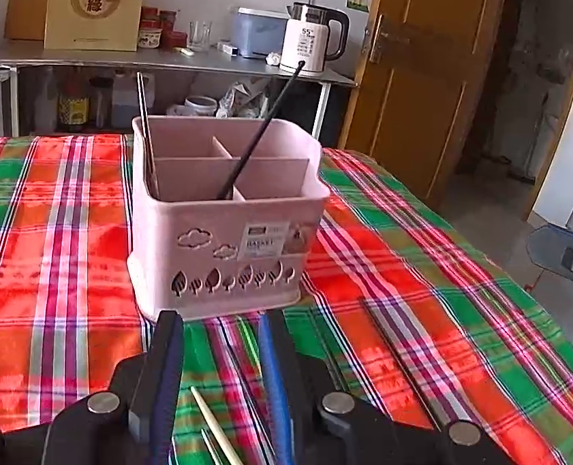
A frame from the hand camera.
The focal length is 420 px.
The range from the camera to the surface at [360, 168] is 0.711m.
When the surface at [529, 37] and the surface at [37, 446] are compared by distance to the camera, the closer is the surface at [37, 446].
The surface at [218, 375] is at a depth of 0.292m.
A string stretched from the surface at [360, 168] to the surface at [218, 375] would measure 0.502m.
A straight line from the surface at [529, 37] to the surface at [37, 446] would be 4.069m long.
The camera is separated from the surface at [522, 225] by 2.708m.
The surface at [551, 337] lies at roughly 0.414m from the camera.
